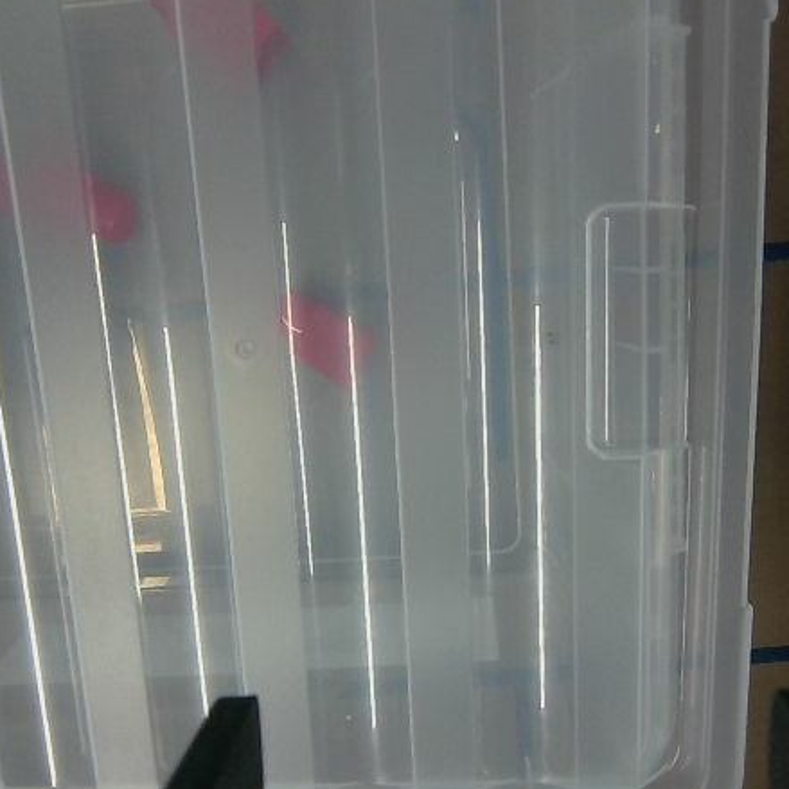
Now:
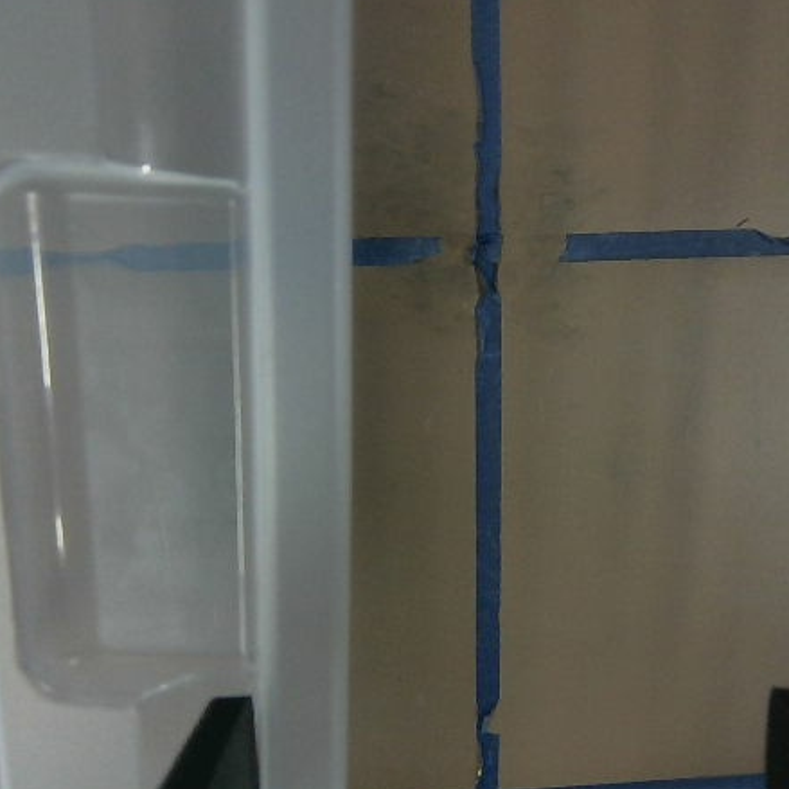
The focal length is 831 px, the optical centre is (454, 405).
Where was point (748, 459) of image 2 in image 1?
out of view
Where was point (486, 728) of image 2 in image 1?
out of view
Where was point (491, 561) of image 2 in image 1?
out of view
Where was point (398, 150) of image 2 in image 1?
out of view
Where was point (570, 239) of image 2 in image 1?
out of view
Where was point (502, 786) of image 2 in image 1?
out of view
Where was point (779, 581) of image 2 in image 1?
out of view
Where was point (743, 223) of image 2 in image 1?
out of view
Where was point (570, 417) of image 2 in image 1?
out of view
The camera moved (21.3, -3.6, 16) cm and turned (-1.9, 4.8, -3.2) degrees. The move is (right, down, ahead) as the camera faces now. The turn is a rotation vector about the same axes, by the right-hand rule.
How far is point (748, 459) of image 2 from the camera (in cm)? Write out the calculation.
In image 1: out of view, so can't triangulate
Depth ≈ 33.7 cm
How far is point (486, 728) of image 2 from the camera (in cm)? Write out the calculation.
In image 1: out of view, so can't triangulate
Depth ≈ 35.8 cm
